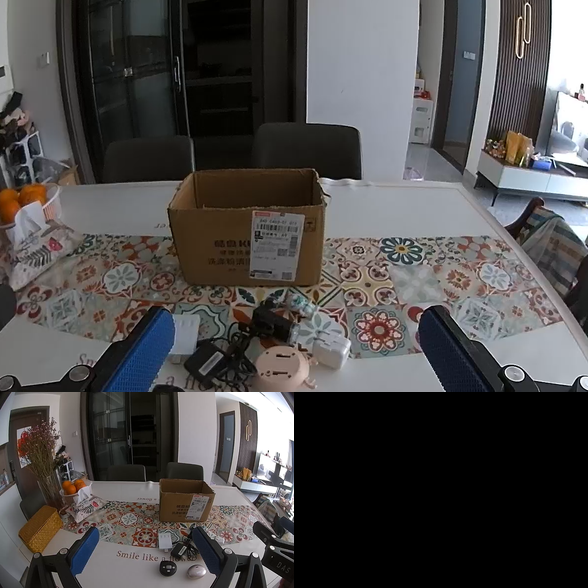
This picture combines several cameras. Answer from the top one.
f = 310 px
Looking at the open cardboard box at (249, 228), how wide is it in centimeters? Roughly is fine. Answer: 23 cm
Depth estimate for the open cardboard box at (249, 228), please. Give it in centimeters. Roughly is fine. Answer: 44 cm
Which one is deeper in the image, the white plug block at (187, 335) or the draped chair at (554, 248)? Answer: the draped chair
